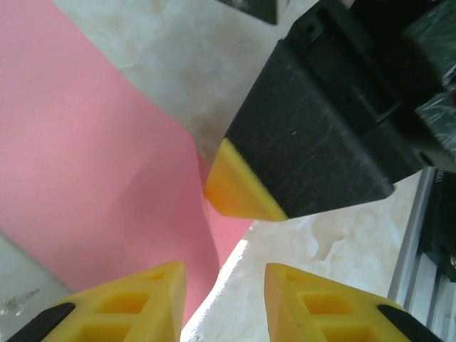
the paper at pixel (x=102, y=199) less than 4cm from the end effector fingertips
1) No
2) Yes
1

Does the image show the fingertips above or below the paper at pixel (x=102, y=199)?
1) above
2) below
2

